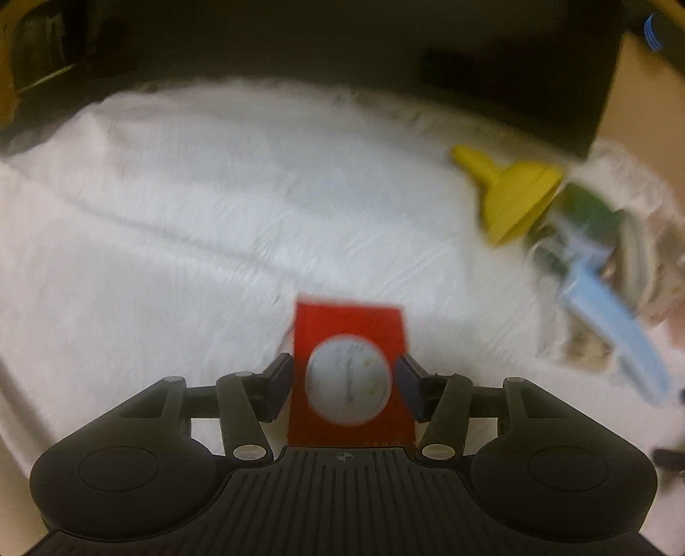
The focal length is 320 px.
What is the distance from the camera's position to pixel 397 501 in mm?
47

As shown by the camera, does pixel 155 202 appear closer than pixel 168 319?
No

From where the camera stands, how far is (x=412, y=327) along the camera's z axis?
0.188m

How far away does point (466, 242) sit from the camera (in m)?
0.217

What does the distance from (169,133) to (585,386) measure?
41.9 cm

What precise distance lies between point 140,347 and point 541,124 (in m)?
0.392

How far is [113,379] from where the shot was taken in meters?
0.142

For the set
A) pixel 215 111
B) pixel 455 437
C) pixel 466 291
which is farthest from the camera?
pixel 215 111

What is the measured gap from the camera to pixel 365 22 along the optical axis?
237 millimetres

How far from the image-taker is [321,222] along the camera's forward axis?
0.702 feet

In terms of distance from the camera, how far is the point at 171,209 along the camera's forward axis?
21.9cm

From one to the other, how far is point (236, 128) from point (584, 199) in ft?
1.034

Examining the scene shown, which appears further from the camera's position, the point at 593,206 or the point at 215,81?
the point at 215,81

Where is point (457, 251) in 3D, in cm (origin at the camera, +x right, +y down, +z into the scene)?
(7.4, -2.3, 20.8)

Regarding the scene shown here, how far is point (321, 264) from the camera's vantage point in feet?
0.677

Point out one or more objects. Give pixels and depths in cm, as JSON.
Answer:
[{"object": "red packet", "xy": [349, 342], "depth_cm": 16.4}, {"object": "white cloth", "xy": [192, 213], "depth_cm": 21.8}, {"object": "yellow funnel", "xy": [513, 197], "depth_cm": 22.7}]

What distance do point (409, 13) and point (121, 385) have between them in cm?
37.3

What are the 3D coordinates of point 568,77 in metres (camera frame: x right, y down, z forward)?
(0.222, -0.209, 0.213)
